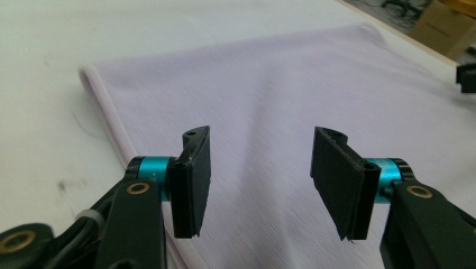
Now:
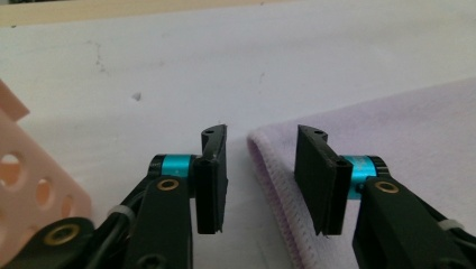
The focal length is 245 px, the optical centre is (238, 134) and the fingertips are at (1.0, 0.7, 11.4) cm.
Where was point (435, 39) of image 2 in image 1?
[233, 16]
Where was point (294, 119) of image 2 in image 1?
[118, 57]
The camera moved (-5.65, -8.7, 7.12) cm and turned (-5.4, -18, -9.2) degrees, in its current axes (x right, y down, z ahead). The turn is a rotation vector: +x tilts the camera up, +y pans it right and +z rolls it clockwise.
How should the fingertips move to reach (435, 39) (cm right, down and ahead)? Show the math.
In image 1: (233, 16)
Lens distortion: small
With the camera's turn undone = (233, 16) rotated by (5.4, 18, 9.2) degrees = (338, -15)
Disparity in x = 338 - 435 = -97 px
Pixels from centre = 338 - 238 = 100 px
Depth = (focal length * move right - pixels from centre * move ahead) / disparity = (245 * (-5.65) - 100 * 7.12) / (-97) = (-1384.25 - 712) / (-97) = -2096.25 / (-97) = 21.6 cm
Right of the camera: about 17.6 cm
Down from the camera: about -8.4 cm
From the fingertips = (right, down, depth) - fingertips = (17.6, -8.4, 21.6) - (1.0, 0.7, 11.4) = (16.6, -9.1, 10.2) cm
Between the fingers? no
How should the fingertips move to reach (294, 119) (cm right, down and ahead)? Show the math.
In image 1: (118, 57)
Lens distortion: small
With the camera's turn undone = (118, 57) rotated by (5.4, 18, 9.2) degrees = (215, 27)
Disparity in y = 27 - 119 = -92 px
Pixels from centre = 27 - 134 = -107 px
Depth = (focal length * move down - pixels from centre * move ahead) / disparity = (245 * (-8.7) - (-107) * 7.12) / (-92) = (-2131.5 - (-761.84)) / (-92) = -1369.66 / (-92) = 14.9 cm
Right of the camera = (x - centre x) * depth / focal length = (294 - 238) * 14.9 / 245 = 3.4 cm
Down from the camera = (y - centre y) * depth / focal length = (119 - 134) * 14.9 / 245 = -0.9 cm
From the fingertips = (right, down, depth) - fingertips = (3.4, -0.9, 14.9) - (1.0, 0.7, 11.4) = (2.4, -1.6, 3.5) cm
Between the fingers? no
